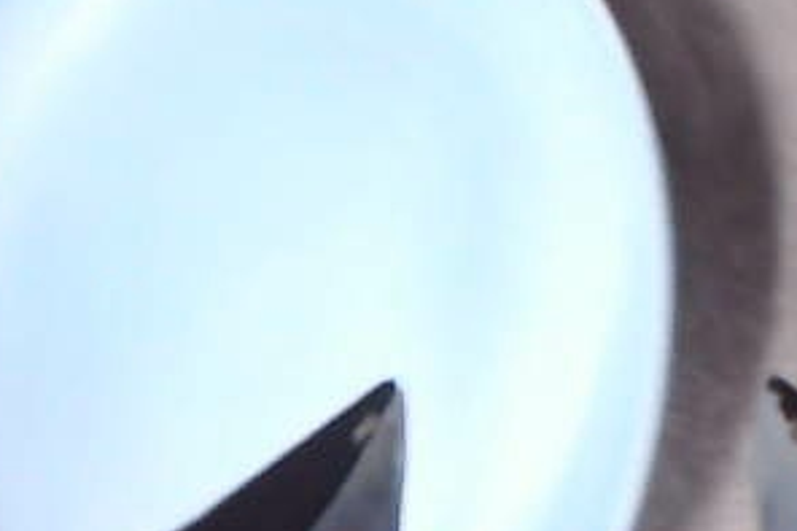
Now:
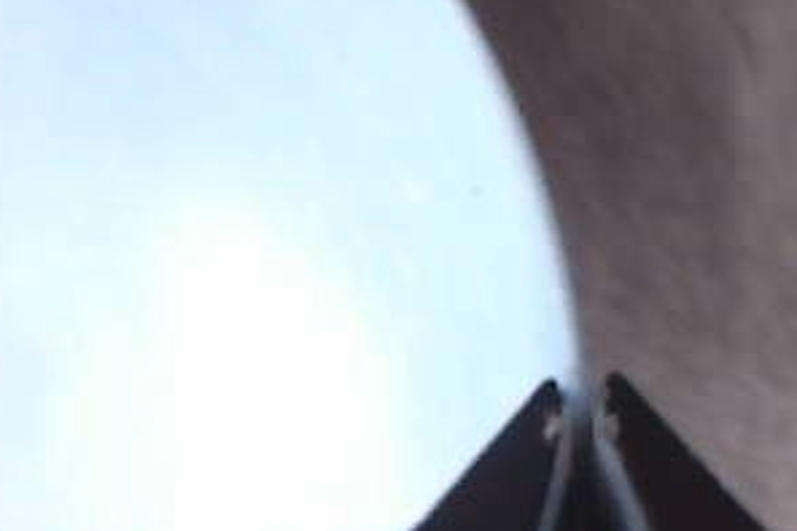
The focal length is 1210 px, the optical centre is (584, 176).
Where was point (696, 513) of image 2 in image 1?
on the gripper
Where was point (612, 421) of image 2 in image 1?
on the gripper
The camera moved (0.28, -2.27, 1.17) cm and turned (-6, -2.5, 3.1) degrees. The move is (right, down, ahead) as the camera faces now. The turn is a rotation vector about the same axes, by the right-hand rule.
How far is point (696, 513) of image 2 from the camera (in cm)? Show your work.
Same point in image 1: it moves with the camera, so can't triangulate
Estimated depth ≈ 9.9 cm
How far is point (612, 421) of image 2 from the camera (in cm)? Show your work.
Same point in image 1: it moves with the camera, so can't triangulate
Estimated depth ≈ 11.7 cm
